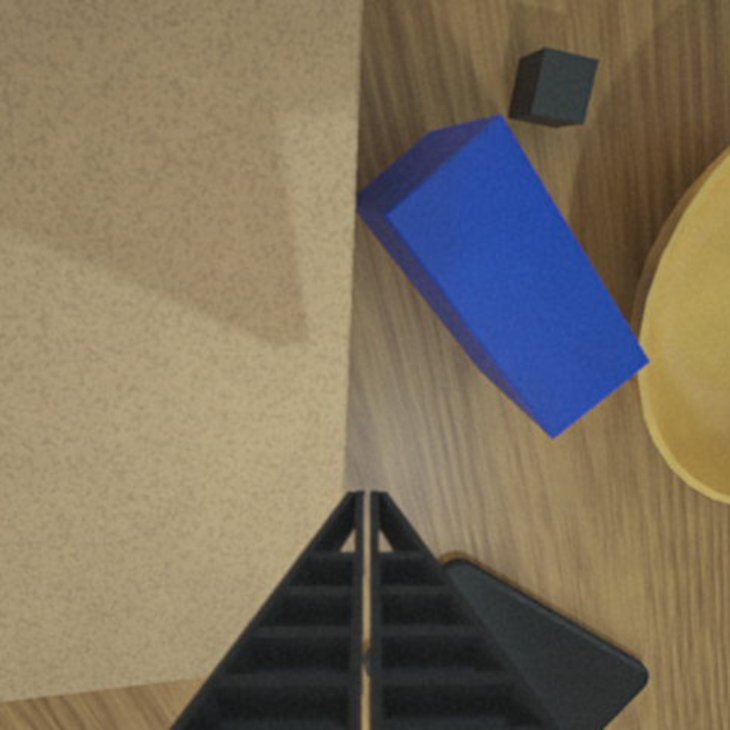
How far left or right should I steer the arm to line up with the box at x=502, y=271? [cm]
Right by 3.6 centimeters
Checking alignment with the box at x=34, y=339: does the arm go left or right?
Left
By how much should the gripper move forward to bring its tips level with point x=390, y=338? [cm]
11.0 centimeters
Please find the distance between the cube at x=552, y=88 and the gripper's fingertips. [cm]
14.7 centimeters
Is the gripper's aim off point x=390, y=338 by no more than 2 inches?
Yes
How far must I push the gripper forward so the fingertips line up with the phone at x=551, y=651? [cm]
8.6 centimeters
